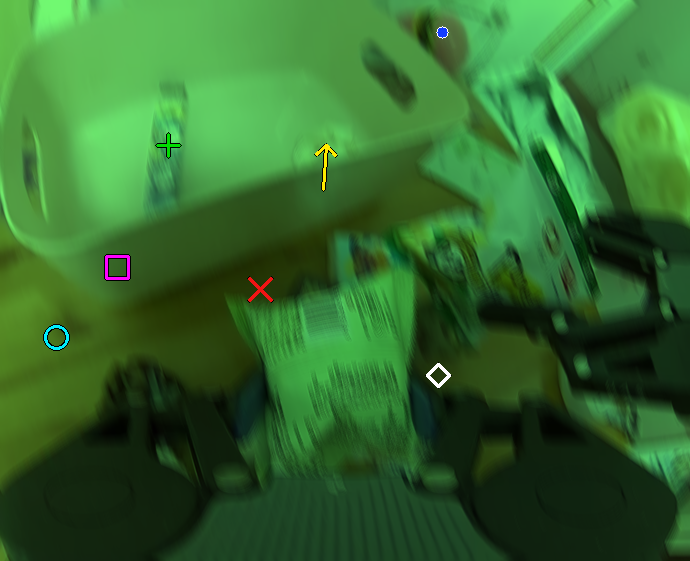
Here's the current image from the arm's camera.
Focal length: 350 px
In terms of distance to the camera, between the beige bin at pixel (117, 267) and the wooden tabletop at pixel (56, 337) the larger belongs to the wooden tabletop.
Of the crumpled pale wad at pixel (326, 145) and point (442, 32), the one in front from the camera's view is the crumpled pale wad at pixel (326, 145).
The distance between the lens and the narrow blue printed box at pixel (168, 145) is 22.5 centimeters.
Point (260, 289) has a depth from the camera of 25.2 centimeters.
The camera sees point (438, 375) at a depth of 28.0 centimeters.
